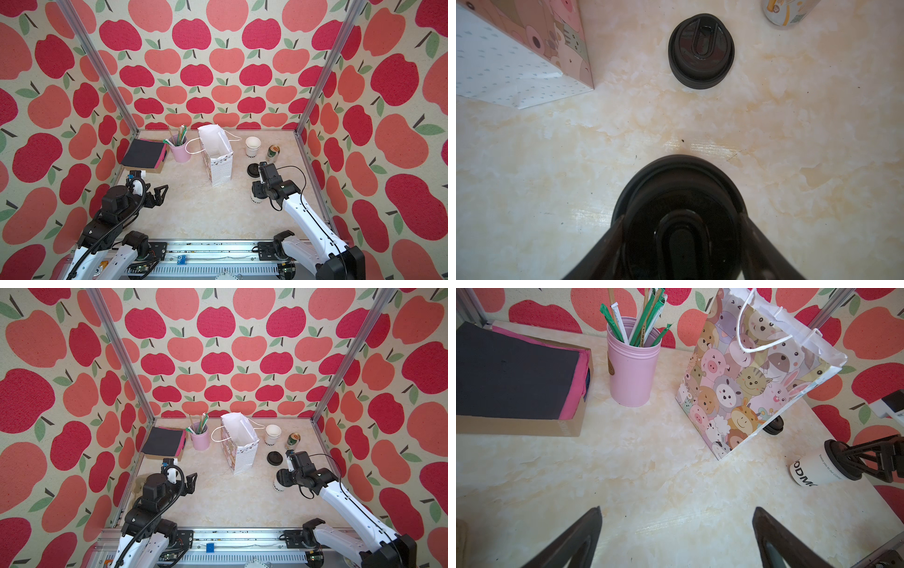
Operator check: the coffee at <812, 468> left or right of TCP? right
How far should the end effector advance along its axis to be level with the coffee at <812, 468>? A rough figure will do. ~23 centimeters
